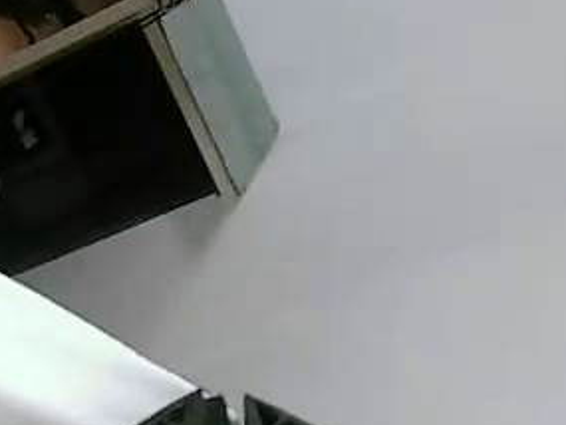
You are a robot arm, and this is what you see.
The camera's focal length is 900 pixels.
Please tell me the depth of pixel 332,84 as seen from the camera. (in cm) Depth: 142.2 cm.
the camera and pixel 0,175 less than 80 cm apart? Nope.
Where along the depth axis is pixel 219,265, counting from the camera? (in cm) Depth: 122.7 cm.
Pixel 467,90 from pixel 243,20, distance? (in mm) ~392 mm
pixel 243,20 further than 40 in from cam Yep.
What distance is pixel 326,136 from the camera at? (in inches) 53.5 in or so.
